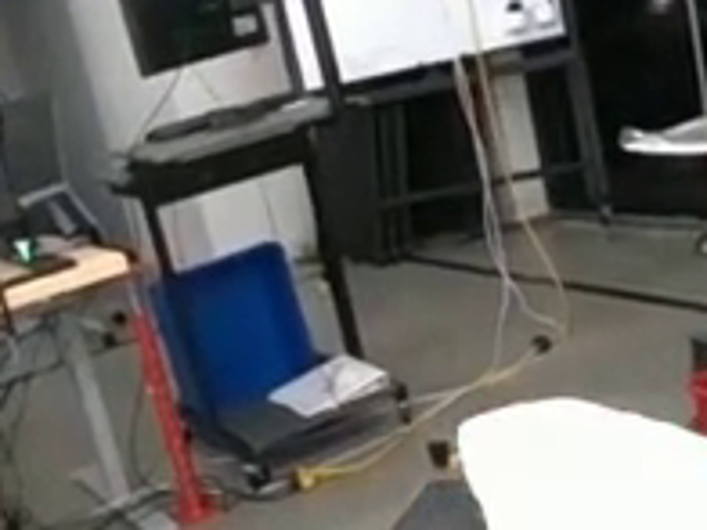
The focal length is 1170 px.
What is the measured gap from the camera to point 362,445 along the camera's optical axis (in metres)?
3.818

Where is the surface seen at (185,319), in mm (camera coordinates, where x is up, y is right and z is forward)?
(-190, -573, 3989)

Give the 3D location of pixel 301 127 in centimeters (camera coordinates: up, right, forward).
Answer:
(40.6, -15.7, 353.9)

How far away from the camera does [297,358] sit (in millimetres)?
4205

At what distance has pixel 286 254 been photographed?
4.205 meters

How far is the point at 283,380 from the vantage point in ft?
13.688

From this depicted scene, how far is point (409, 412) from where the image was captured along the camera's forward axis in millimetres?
3983

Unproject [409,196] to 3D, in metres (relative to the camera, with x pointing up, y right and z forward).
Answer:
(0.305, 0.255, 5.361)

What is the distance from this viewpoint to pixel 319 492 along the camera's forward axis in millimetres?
3588

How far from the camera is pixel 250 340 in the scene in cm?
411.2

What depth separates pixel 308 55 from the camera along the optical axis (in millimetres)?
3534

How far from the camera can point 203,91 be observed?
3.776 meters
